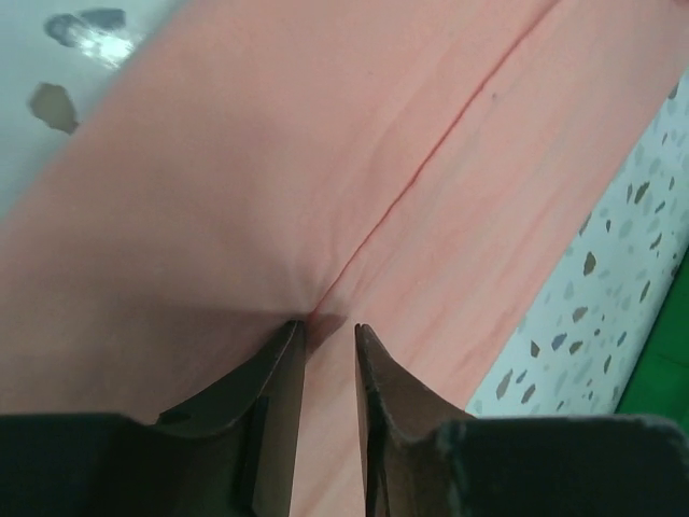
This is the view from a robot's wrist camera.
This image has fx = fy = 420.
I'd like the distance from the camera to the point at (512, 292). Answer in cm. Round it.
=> About 24 cm from the camera.
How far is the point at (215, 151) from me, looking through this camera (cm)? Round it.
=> That's 12 cm.
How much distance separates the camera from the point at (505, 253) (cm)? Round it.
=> Somewhere near 22 cm.
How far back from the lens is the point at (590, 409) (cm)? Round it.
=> Around 38 cm.
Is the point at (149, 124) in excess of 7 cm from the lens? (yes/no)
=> Yes
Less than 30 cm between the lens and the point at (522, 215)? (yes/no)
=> Yes
